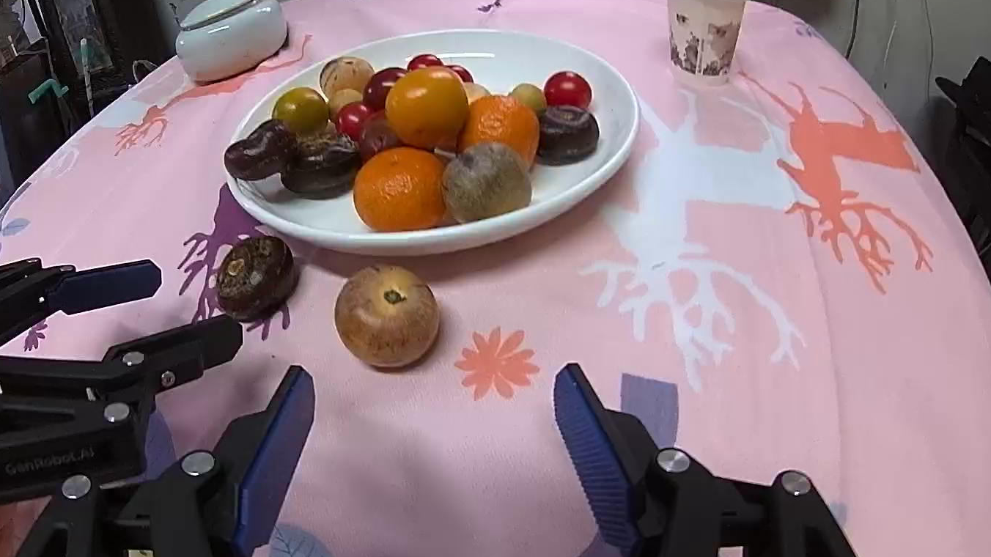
1. If the image were spun half a turn in its own plane, would the paper cup at (705,6) lie to the right or left of the dark brown fruit at (257,273)?
left
2. Which of the tan round fruit at (388,313) or the paper cup at (705,6) would a wiper moving downward from the image's top border reach sooner?
the paper cup
3. If the paper cup at (705,6) were stacked directly on top of the tan round fruit at (388,313), which way would the paper cup at (705,6) have to shift sideways in the image: right or left?
left
4. Which side of the photo, bottom or top, should a crop start from so that the tan round fruit at (388,313) disappears before the paper cup at (705,6)?
bottom
5. If you stood in front of the camera facing into its lens, which hand would be on the side of the dark brown fruit at (257,273): left or right?
right
